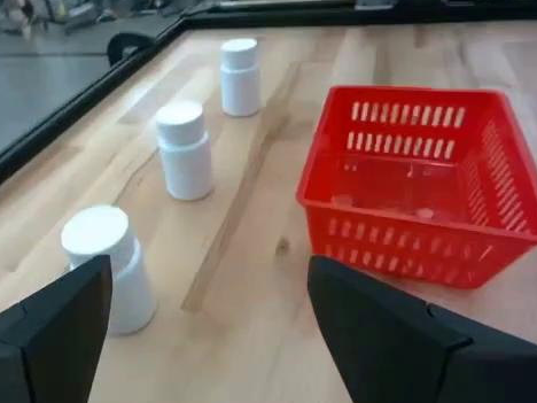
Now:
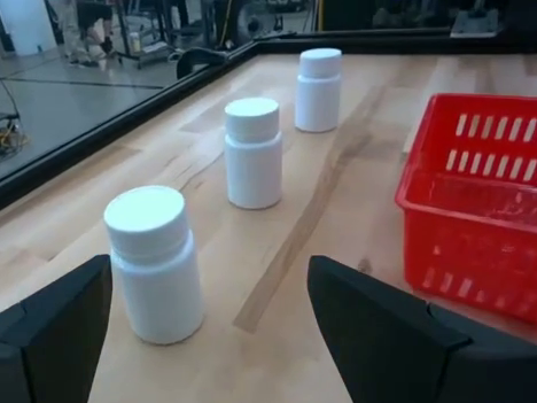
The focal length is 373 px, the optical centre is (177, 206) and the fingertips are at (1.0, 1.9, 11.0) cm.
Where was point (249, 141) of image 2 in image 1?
[181, 144]
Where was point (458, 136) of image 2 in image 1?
[353, 120]
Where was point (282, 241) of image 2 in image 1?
[217, 229]
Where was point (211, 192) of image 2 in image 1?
[153, 186]
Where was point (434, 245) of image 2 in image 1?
[329, 229]
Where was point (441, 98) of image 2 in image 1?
[337, 89]
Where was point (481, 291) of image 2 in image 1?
[369, 258]
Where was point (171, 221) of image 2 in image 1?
[119, 240]
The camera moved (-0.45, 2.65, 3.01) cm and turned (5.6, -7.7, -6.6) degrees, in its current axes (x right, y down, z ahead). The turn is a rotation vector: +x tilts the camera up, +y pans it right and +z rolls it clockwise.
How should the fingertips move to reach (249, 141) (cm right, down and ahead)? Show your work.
In image 1: (181, 144)
Lens distortion: small
Corrected for the turn = (181, 144) rotated by (-5.6, 7.7, 6.6) degrees = (236, 184)
Shift in y = 184 - 141 = 43 px
Pixels from centre = 184 - 206 = -22 px
Depth = (focal length * move down - pixels from centre * move ahead) / shift = (373 * 2.65 - (-22) * 3.01) / 43 = (988.45 - (-66.22)) / 43 = 1054.67 / 43 = 24.5 cm
Right of the camera = (x - centre x) * depth / focal length = (249 - 177) * 24.5 / 373 = 4.7 cm
Down from the camera = (y - centre y) * depth / focal length = (141 - 206) * 24.5 / 373 = -4.3 cm
From the fingertips = (right, down, depth) - fingertips = (4.7, -4.3, 24.5) - (1.0, 1.9, 11.0) = (3.7, -6.2, 13.5) cm
Would closing now pinch that exact spot? no
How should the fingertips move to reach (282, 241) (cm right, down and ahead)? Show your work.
In image 1: (217, 229)
Lens distortion: small
Corrected for the turn = (217, 229) rotated by (-5.6, 7.7, 6.6) degrees = (264, 274)
Shift in y = 274 - 241 = 33 px
Pixels from centre = 274 - 206 = 68 px
Depth = (focal length * move down - pixels from centre * move ahead) / shift = (373 * 2.65 - 68 * 3.01) / 33 = (988.45 - 204.68) / 33 = 783.77 / 33 = 23.8 cm
Right of the camera = (x - centre x) * depth / focal length = (282 - 177) * 23.8 / 373 = 6.7 cm
Down from the camera = (y - centre y) * depth / focal length = (241 - 206) * 23.8 / 373 = 2.2 cm
From the fingertips = (right, down, depth) - fingertips = (6.7, 2.2, 23.8) - (1.0, 1.9, 11.0) = (5.7, 0.3, 12.8) cm
Would closing now pinch that exact spot? no
